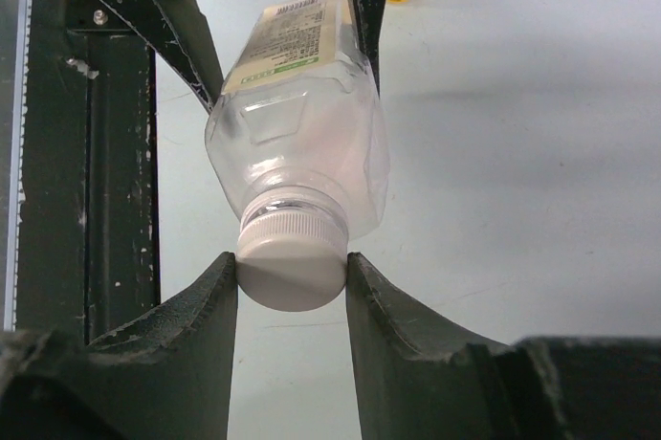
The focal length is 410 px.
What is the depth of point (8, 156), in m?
0.39
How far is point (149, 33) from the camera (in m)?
0.17
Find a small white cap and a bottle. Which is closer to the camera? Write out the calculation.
Small white cap: at (292, 243), depth ≈ 13.1 cm
Bottle: at (295, 126), depth ≈ 16.2 cm
Compare the depths: 13.1 < 16.2
Closer: small white cap
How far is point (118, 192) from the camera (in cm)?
39.6
